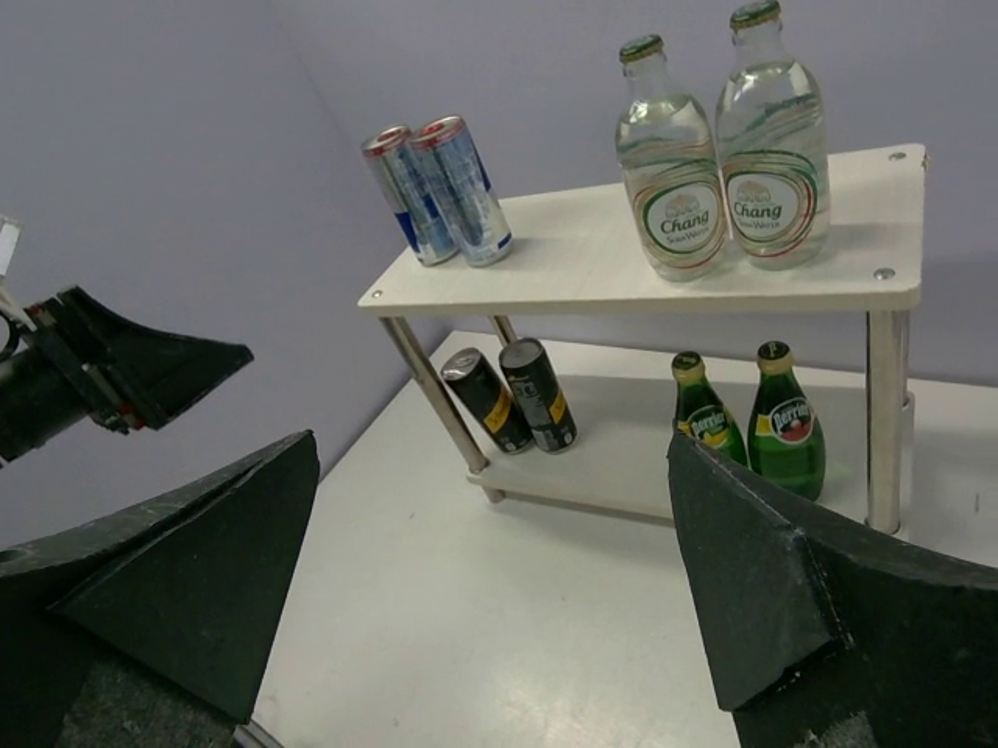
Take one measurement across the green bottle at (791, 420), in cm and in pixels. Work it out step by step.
Actual span ≈ 5.6 cm
Endpoints: (750, 420), (817, 420)
Apparent span = 817 - 750 = 67 px
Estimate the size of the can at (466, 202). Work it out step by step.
Actual span ≈ 13.6 cm
Endpoints: (434, 122), (491, 262)
Apparent span = sqrt((491 - 434)^2 + (262 - 122)^2) = 151 px
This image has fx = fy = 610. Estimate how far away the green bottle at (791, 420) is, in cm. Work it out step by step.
Distance = focal length * actual span / apparent span = 610 * 5.6 / 67 = 51.0 cm
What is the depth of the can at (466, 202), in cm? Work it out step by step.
Distance = focal length * actual span / apparent span = 610 * 13.6 / 151 = 54.9 cm
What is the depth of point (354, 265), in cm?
103.6
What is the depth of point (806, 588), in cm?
7.6
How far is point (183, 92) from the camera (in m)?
0.789
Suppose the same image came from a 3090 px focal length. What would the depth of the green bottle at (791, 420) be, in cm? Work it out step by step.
Distance = focal length * actual span / apparent span = 3090 * 5.6 / 67 = 258.3 cm
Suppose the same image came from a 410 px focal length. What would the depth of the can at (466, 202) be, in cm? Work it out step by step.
Distance = focal length * actual span / apparent span = 410 * 13.6 / 151 = 36.9 cm
